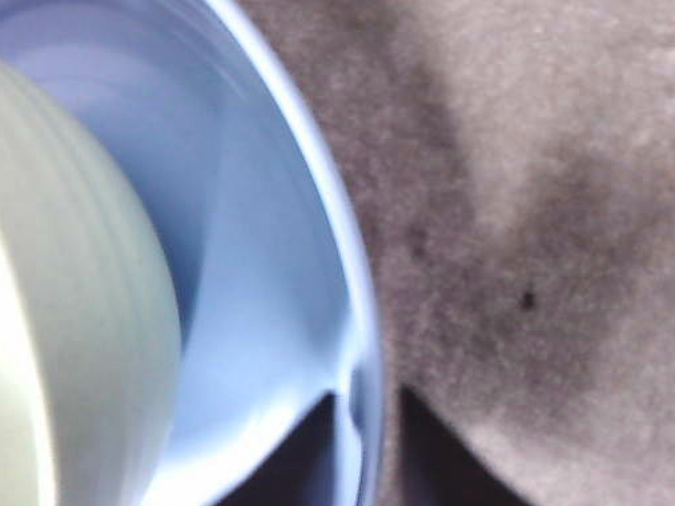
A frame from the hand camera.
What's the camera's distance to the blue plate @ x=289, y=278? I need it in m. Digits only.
0.131
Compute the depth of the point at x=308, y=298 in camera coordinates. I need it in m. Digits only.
0.129
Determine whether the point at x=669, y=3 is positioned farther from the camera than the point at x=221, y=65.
no
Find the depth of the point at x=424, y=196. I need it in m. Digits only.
0.116
